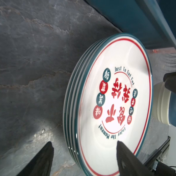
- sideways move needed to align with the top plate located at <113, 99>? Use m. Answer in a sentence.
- The left-right offset of the top plate located at <113, 99> with respect to the end effector is 0.047 m to the right.
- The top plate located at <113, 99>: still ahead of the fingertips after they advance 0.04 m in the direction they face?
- Yes
